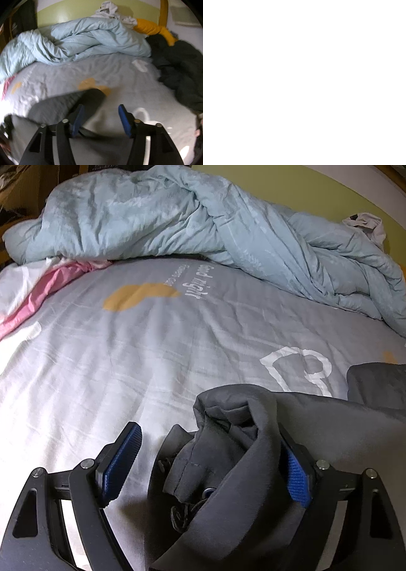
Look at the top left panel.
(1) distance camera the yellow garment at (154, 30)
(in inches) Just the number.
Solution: 17.6
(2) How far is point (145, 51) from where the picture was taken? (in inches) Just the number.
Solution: 17.6
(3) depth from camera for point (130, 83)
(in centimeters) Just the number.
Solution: 31.5
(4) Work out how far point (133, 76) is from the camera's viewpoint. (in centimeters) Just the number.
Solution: 34.5
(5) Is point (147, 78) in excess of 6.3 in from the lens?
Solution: Yes
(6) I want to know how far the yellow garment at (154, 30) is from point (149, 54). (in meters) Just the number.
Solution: 0.301
